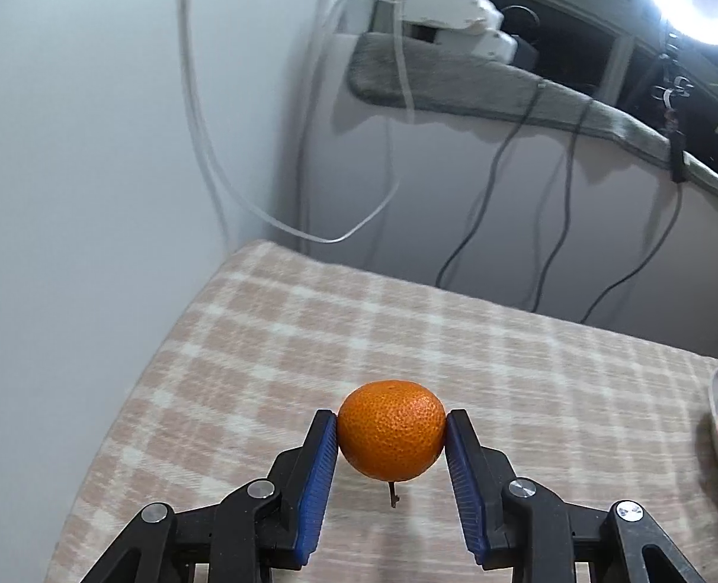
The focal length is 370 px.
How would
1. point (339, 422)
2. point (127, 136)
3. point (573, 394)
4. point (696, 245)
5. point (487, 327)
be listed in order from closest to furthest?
point (339, 422)
point (127, 136)
point (573, 394)
point (487, 327)
point (696, 245)

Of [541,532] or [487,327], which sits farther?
[487,327]

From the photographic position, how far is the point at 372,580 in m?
0.12

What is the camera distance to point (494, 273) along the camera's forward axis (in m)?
0.48

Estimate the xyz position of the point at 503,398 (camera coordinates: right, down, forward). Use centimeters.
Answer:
(9.2, 6.8, 21.2)

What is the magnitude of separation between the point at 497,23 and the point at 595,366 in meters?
0.38

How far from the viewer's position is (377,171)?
1.407 feet

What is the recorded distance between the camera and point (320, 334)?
0.24 metres

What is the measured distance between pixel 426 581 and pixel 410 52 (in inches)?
17.43

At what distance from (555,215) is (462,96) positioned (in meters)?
0.19

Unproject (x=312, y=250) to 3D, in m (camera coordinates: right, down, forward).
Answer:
(-0.066, -0.058, 0.511)

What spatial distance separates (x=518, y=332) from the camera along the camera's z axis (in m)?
0.26

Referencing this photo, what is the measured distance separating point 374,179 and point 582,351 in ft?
1.00

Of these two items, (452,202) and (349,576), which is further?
(452,202)

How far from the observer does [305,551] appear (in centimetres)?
6.3

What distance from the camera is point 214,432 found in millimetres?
171

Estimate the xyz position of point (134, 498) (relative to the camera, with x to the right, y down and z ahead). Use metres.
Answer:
(-0.113, 0.096, 0.131)

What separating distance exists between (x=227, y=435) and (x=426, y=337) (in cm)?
14.5

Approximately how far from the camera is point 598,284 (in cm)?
45.5

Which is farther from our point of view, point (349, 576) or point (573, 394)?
point (573, 394)

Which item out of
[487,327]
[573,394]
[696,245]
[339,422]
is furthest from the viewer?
[696,245]

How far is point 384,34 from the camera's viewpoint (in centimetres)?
32.7

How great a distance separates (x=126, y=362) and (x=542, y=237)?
0.47 metres
